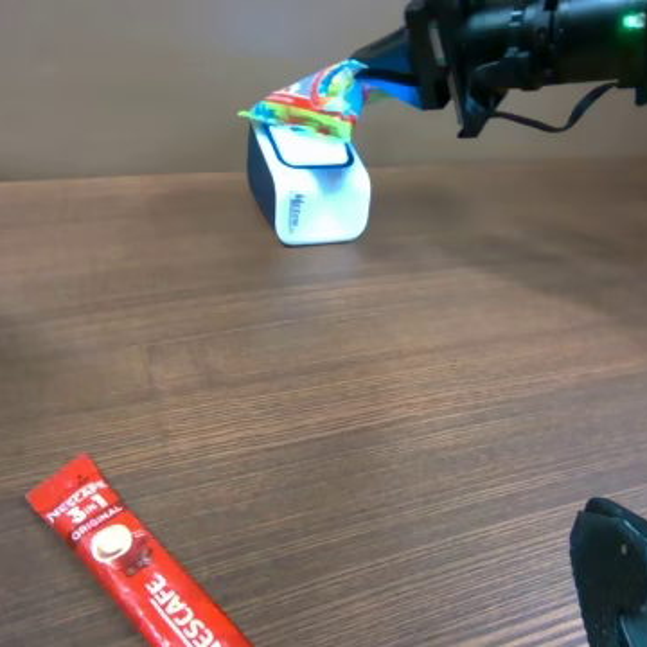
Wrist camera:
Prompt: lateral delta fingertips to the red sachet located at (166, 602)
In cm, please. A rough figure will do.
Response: That's 5 centimetres left.

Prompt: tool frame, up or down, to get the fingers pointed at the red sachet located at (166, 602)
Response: The gripper should go down.

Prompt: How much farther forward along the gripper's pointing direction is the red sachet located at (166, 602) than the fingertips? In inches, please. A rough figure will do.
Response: Roughly 4 inches ahead of the tips.

